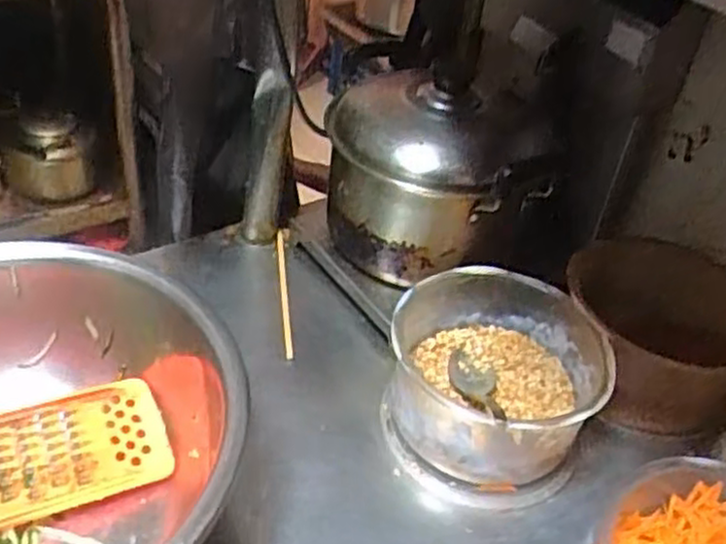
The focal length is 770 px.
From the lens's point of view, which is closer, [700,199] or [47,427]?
[47,427]

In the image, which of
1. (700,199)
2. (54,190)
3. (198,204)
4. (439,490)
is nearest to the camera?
(439,490)

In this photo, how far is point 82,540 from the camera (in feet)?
1.790

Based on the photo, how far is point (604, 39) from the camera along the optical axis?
69.1cm

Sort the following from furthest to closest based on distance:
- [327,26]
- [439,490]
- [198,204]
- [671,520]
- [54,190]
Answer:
1. [327,26]
2. [54,190]
3. [198,204]
4. [439,490]
5. [671,520]

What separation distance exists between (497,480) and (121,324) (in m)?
0.329

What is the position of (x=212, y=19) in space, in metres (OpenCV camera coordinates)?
(-0.146, -0.245, 0.746)

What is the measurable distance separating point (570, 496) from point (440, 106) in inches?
13.97

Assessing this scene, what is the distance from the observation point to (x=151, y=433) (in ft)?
1.945

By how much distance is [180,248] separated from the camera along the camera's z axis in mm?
815

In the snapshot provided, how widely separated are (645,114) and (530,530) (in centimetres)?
38.6

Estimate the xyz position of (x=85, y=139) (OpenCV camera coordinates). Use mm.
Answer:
(-640, -306, 1769)

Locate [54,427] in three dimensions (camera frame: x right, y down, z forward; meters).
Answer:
(-0.228, 0.115, 0.568)

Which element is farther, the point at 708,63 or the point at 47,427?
the point at 708,63

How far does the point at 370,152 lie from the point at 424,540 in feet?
1.084

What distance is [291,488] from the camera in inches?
23.30

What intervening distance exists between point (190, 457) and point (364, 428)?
0.146m

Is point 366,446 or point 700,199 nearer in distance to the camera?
point 366,446

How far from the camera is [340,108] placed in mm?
737

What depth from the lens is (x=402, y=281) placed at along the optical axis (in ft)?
2.413

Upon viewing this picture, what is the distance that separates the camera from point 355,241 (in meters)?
0.750

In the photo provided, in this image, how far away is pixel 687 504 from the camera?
55.2 cm

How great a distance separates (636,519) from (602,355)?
0.425 ft
